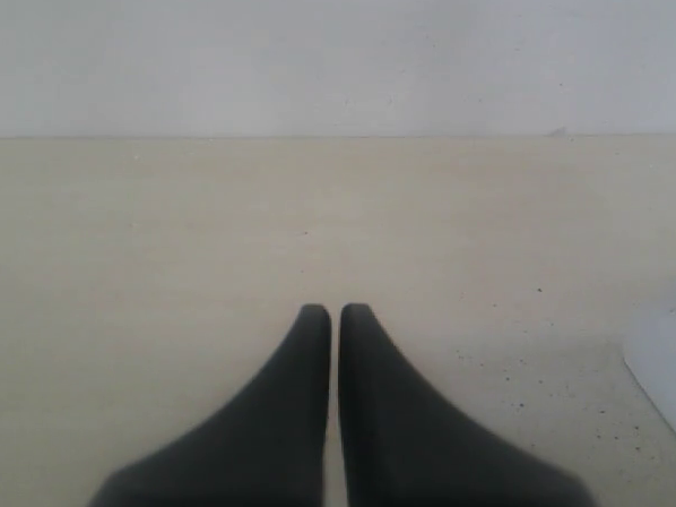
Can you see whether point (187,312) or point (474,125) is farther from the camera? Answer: Point (474,125)
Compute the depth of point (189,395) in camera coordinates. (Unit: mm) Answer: 355 mm
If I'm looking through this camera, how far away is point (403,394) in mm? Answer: 77 mm
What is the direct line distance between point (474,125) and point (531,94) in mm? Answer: 76 mm
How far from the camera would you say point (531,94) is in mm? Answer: 675 mm
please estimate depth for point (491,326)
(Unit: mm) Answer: 412 mm
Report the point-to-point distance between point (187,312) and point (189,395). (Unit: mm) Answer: 79 mm
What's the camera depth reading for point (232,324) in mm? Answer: 408 mm
